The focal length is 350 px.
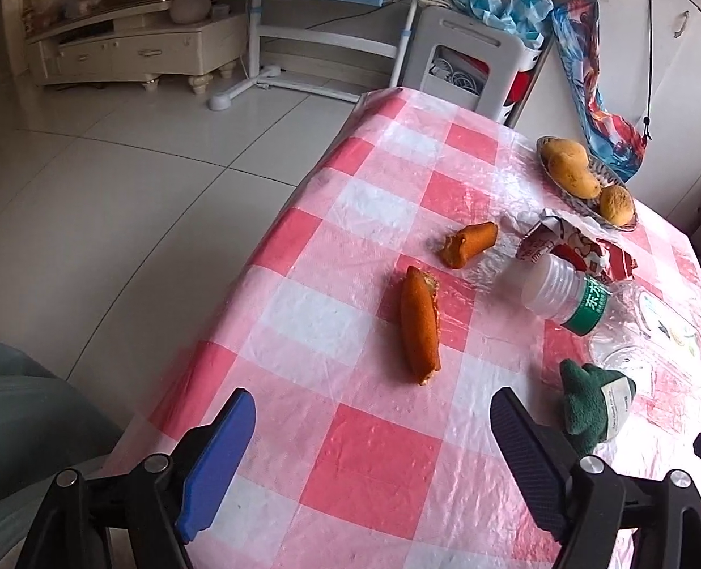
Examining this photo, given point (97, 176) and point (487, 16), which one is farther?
point (97, 176)

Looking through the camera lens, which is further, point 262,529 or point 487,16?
point 487,16

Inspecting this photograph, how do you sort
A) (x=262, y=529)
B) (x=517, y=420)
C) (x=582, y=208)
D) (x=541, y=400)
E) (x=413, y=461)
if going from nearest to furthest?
(x=517, y=420)
(x=262, y=529)
(x=413, y=461)
(x=541, y=400)
(x=582, y=208)

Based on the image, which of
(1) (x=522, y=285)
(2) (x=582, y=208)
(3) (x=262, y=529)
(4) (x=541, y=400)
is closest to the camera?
(3) (x=262, y=529)

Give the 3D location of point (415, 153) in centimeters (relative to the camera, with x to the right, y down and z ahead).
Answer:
(5.9, -12.2, 30.5)

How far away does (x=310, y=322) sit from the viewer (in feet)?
0.624

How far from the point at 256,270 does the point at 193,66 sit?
1.323 m

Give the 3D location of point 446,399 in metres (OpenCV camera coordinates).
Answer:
(0.052, 0.062, 0.176)

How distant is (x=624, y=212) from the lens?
0.947 feet

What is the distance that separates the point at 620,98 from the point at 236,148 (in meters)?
1.278

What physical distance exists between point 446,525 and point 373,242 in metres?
0.177

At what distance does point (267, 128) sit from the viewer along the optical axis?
1.068 m

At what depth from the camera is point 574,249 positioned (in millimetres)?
199

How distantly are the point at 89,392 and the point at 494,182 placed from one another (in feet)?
2.455

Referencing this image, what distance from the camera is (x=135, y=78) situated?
1.140m

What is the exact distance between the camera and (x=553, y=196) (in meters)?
0.311

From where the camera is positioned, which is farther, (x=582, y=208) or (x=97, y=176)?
(x=97, y=176)

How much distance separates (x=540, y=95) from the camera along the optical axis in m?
0.922

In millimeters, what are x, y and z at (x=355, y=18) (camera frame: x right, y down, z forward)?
(2, -1049, 1080)

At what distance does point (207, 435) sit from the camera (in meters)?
0.085

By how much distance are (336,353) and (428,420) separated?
0.196ft

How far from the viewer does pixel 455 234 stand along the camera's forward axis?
0.764 feet

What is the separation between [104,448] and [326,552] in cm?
38.9
